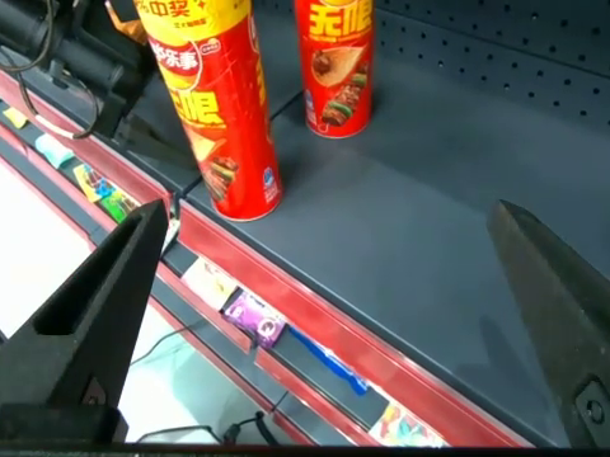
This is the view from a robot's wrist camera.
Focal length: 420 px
The distance from the camera to the surface at 319,36 is 0.335 metres.
In this image, the depth of the surface at 486,180 is roughly 0.373 metres.
The surface at 226,366 lies at roughly 1.129 metres from the camera.
Of the surface at 203,356 and the surface at 92,238, the camera is farther from the surface at 92,238.
